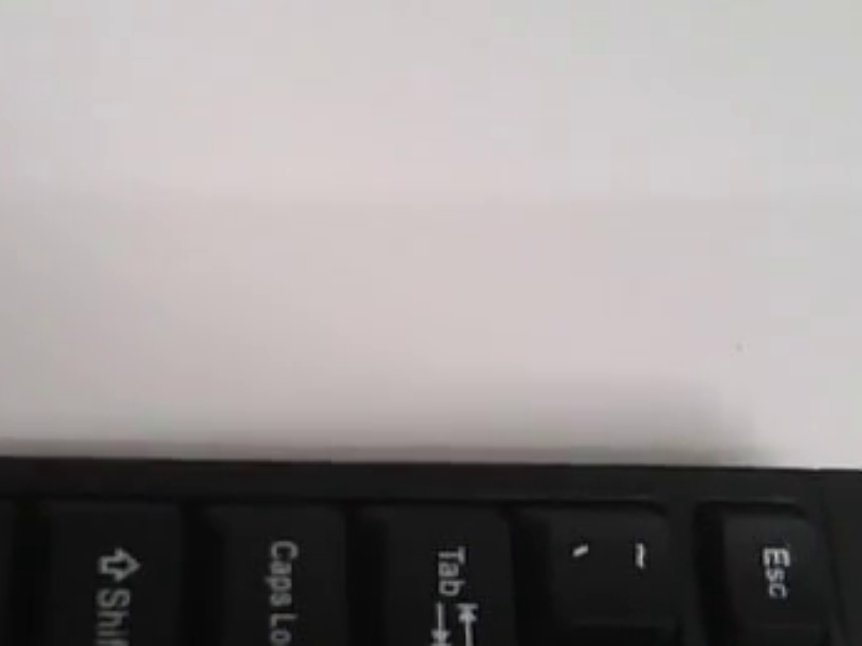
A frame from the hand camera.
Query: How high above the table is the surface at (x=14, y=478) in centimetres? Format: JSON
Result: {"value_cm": 1.6}
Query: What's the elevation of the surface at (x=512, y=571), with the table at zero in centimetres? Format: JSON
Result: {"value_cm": 2.1}
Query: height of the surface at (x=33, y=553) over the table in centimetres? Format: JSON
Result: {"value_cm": 1.8}
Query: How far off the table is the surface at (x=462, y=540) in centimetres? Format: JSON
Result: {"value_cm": 2.2}
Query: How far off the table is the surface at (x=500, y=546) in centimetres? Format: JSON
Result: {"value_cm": 2.2}
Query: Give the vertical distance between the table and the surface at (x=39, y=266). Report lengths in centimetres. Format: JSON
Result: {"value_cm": 0.0}
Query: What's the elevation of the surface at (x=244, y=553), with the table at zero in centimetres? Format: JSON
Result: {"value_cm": 2.1}
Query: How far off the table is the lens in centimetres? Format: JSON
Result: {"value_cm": 15.4}
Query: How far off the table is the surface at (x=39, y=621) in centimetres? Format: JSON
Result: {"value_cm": 1.9}
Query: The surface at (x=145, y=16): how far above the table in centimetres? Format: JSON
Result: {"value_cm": 0.0}
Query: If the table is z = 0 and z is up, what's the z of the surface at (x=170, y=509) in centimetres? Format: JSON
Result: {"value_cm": 2.0}
